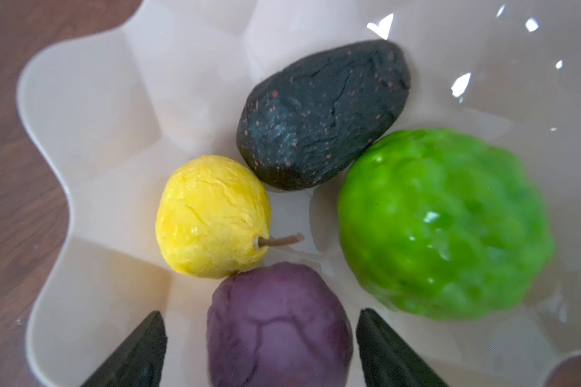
Prompt: Exercise: find the lateral displacement from the fingertips to the green knobbly ball seen at column 442, row 224. [metres] Just the number. Count right as positive.
Response: 0.059

Prompt: side-to-side offset of the fruit bowl seen at column 99, row 121 from fingertips
[metres] Just the number. Count right as positive.
Response: -0.072

Prompt: Do you know how far the fingertips are from the dark avocado seen at column 322, row 113 in metres? Just the number.
Response: 0.080

Prompt: Do the fingers need to come up or go down in the wrist cam's view to aim at the yellow pear seen at column 211, row 216?
Response: up

Prompt: Based on the wrist camera, what up or down move of the end effector aligns it with the fruit bowl seen at column 99, row 121 in metres? Just the number. Use signs: + is up.
Response: 0.057

Prompt: How far ahead of the fingertips, in the direction they point, is the green knobbly ball seen at column 442, row 224 in metres? Just the number.
Response: 0.005

Prompt: What lateral offset do the fingertips have to make up to be aligned with the yellow pear seen at column 211, row 216 in metres? Just the number. Count right as positive.
Response: -0.018

